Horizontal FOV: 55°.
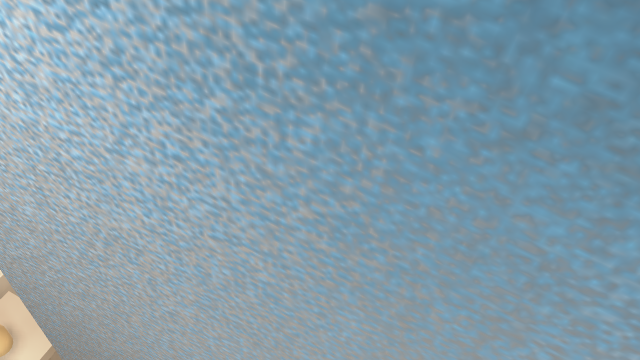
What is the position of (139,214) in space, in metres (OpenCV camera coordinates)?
(-0.157, 0.030, 0.531)

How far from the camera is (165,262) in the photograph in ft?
1.908

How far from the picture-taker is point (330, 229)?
1.295 feet

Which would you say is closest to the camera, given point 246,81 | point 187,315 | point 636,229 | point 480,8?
point 480,8

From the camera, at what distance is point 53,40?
0.397m

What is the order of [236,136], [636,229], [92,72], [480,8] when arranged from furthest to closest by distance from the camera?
1. [92,72]
2. [236,136]
3. [636,229]
4. [480,8]

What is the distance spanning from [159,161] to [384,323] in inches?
8.02

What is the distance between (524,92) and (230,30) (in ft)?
0.484

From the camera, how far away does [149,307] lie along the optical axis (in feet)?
2.327

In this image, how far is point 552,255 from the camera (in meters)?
0.309

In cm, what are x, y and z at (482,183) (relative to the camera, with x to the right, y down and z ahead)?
(7.9, 0.2, 29.7)

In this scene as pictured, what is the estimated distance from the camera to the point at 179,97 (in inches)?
14.67

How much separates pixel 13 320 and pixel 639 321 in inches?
73.37

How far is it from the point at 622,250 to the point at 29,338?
6.025 feet

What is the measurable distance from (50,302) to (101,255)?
35.3cm

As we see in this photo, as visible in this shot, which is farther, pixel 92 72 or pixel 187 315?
pixel 187 315

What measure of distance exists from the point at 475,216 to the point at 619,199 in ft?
0.240

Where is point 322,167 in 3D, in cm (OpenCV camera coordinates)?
(0.1, -0.7, 35.2)

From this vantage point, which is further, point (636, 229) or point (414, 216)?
point (414, 216)

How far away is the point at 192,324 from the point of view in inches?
26.59

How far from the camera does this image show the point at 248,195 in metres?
0.415

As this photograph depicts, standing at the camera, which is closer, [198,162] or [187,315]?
[198,162]

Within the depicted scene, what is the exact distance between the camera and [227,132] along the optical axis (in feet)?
1.227
